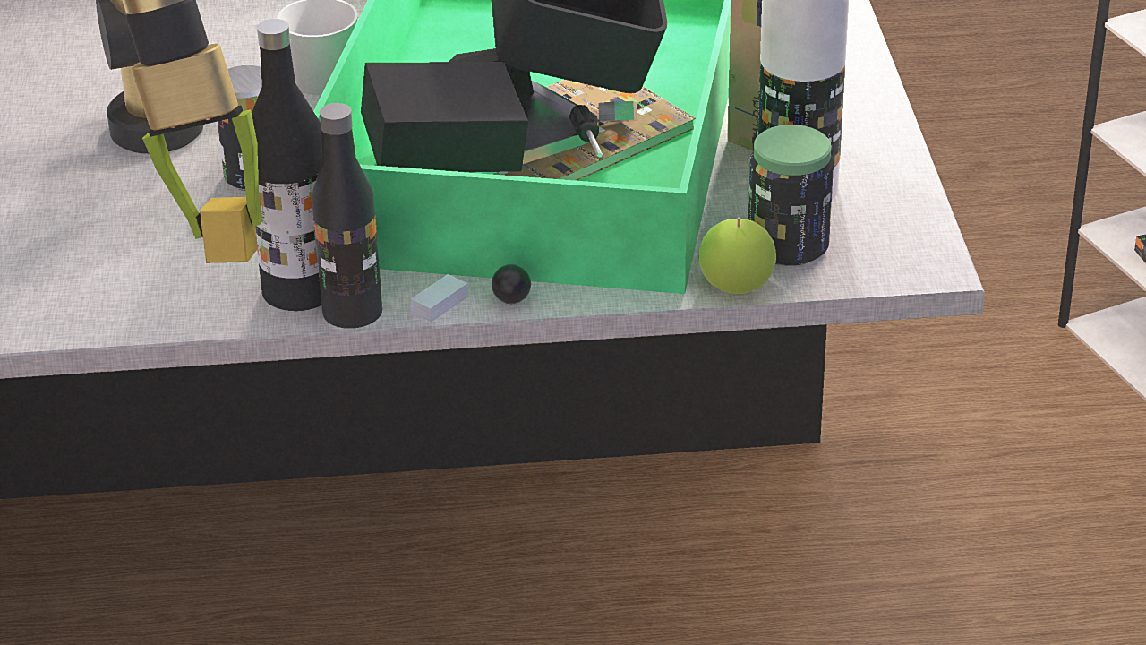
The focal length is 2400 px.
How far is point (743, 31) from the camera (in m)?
2.547
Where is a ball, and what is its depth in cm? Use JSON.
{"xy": [511, 284], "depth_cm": 237.0}
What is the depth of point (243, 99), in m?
2.502
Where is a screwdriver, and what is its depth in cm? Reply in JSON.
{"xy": [585, 125], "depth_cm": 248.2}
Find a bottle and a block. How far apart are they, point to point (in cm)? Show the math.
Bottle: at (286, 176), depth ≈ 230.0 cm
Block: at (227, 230), depth ≈ 220.0 cm
Offset across the image ≈ 6.9 cm
Depth offset = 230.0 - 220.0 = 10.0 cm
Distance = √(offset across the image² + depth offset²) = √(6.9² + 10.0²) = 12.1 cm
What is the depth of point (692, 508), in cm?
342.7
